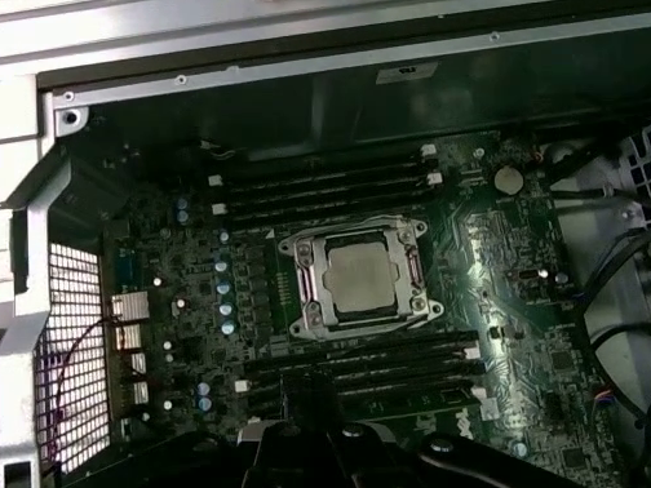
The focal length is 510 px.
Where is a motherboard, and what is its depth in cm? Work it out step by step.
Position in the image: (402, 269)
Edge pixels: (116, 347), (571, 313)
Span in the image = sqrt((571 - 116)**2 + (347 - 313)**2) = 456 px
Actual span ~ 29.7 cm
Depth = focal length * actual span / span in the image = 510 * 29.7 / 456 = 33.2 cm
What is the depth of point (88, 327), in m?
0.286
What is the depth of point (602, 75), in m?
0.282
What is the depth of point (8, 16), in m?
0.426
